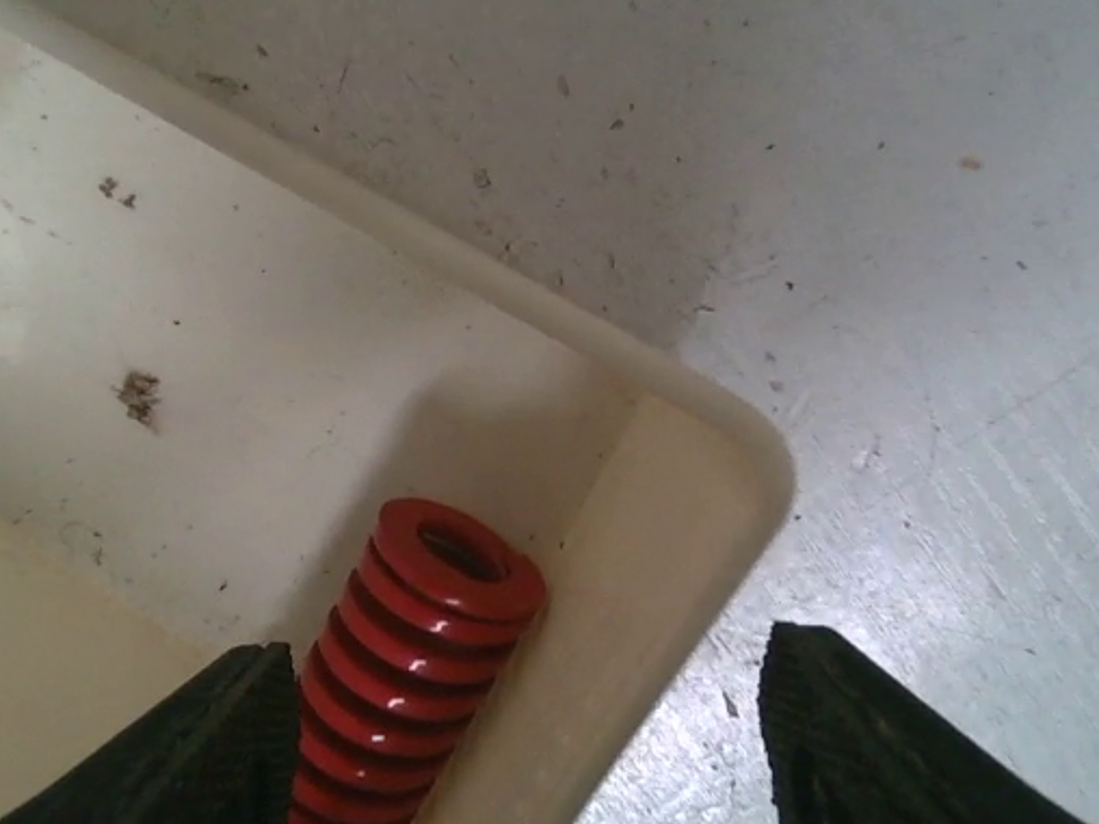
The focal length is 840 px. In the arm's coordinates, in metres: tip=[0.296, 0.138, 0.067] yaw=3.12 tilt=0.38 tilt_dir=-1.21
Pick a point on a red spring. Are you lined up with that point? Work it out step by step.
Red spring: pixel (429, 621)
Where the gripper would land: (557, 555)
Offset right in the picture ≈ -0.017 m
Offset up in the picture ≈ -0.005 m
Picture right, in the arm's axes = (cos(yaw), sin(yaw)) = (cos(3.12), sin(3.12)) = (-1.000, 0.022)
Picture up, in the arm's axes = (-sin(yaw), cos(yaw)) = (-0.022, -1.000)
Move = offset right × picture right + offset up × picture up = -0.017 × (-1.000, 0.022) + (-0.005) × (-0.022, -1.000) = (0.017, 0.005) m
New position = tip + move = (0.296, 0.138) + (0.017, 0.005) = (0.313, 0.143) m
Distance to move = √(0.017² + 0.005²) = 0.018 m
Lined up (within 0.02 m)? 0.018 < 0.02, so yes
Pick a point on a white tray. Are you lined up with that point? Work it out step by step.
White tray: pixel (40, 567)
Where the gripper would land: (557, 555)
Offset right in the picture ≈ -0.100 m
Offset up in the picture ≈ -0.008 m
Picture right, in the arm's axes = (cos(yaw), sin(yaw)) = (cos(3.12), sin(3.12)) = (-1.000, 0.022)
Picture up, in the arm's axes = (-sin(yaw), cos(yaw)) = (-0.022, -1.000)
Move = offset right × picture right + offset up × picture up = -0.100 × (-1.000, 0.022) + (-0.008) × (-0.022, -1.000) = (0.100, 0.006) m
New position = tip + move = (0.296, 0.138) + (0.100, 0.006) = (0.396, 0.144) m
Distance to move = √(0.100² + 0.006²) = 0.100 m
Lined up (within 0.02 m)? 0.100 ≥ 0.02, so no
